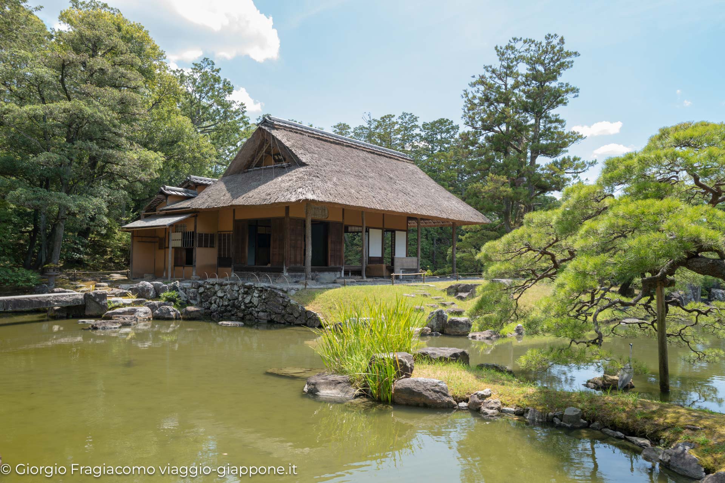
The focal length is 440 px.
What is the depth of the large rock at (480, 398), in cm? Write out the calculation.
Opposite edges: (488, 388), (470, 409)
True span ≈ 33.3 cm
Apparent span = √((488 - 470)² + (409 - 388)²) = 28 px
Depth = focal length · true span / apparent span = 440 · 33.3 / 28 = 523.3 cm
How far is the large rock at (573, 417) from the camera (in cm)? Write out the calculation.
Opposite edges: (562, 421), (587, 421)
True span ≈ 27.2 cm
Apparent span = 587 - 562 = 25 px
Depth = focal length · true span / apparent span = 440 · 27.2 / 25 = 478.7 cm
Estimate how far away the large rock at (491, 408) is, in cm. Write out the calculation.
Opposite edges: (480, 408), (501, 408)
True span ≈ 25.0 cm
Apparent span = 501 - 480 = 21 px
Depth = focal length · true span / apparent span = 440 · 25.0 / 21 = 523.8 cm
